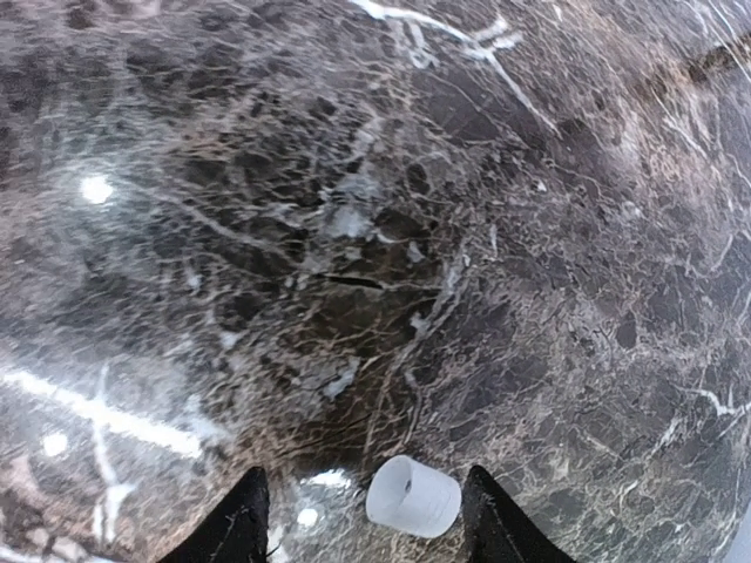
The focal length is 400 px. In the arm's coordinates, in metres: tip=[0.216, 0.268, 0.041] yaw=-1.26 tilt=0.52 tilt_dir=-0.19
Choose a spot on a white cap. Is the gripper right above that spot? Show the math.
White cap: at (413, 499)
Spot straight below the gripper: (339, 440)
Error right in the picture ≈ 0.017 m
Error up in the picture ≈ -0.013 m
Picture right, in the arm's axes = (cos(yaw), sin(yaw)) = (cos(-1.26), sin(-1.26)) = (0.306, -0.952)
Picture up, in the arm's axes = (-sin(yaw), cos(yaw)) = (0.952, 0.306)
Move = error right * picture right + error up * picture up = 0.017 * (0.306, -0.952) + (-0.013) * (0.952, 0.306) = (-0.007, -0.020) m
Goal = tip + move = (0.216, 0.268) + (-0.007, -0.020) = (0.209, 0.248) m
Distance to move = sqrt((-0.007)^2 + (-0.020)^2) = 0.021 m
Lined up (within 0.02 m)? 0.021 >= 0.02, so no
